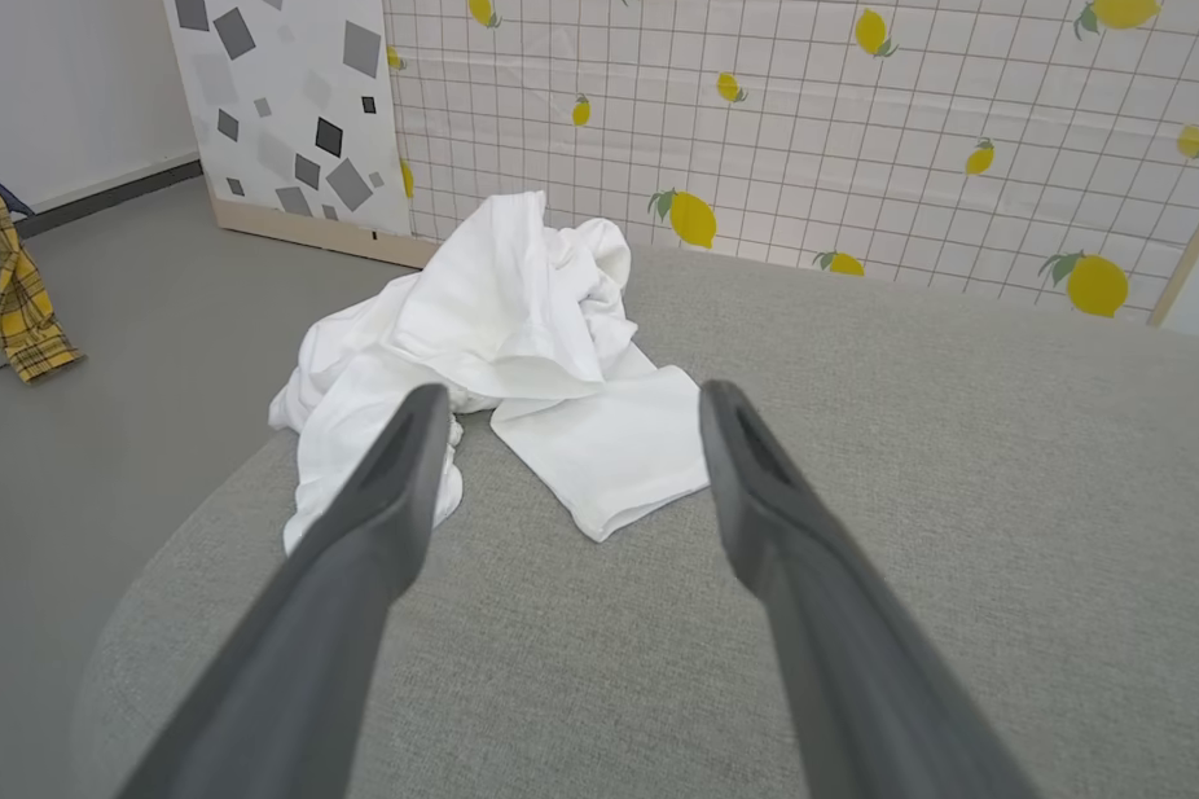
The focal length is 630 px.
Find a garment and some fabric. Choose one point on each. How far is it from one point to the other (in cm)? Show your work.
Garment: pixel (501, 326), depth ≈ 35.0 cm
Fabric: pixel (1123, 547), depth ≈ 27.6 cm
Gap across the image ≈ 30.4 cm
Depth gap = 35.0 - 27.6 = 7.4 cm
Distance = √(gap across the image² + depth gap²) = √(30.4² + 7.4²) = 31.3 cm
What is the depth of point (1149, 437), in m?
0.338
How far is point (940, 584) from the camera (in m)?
0.266
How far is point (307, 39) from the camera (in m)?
1.157
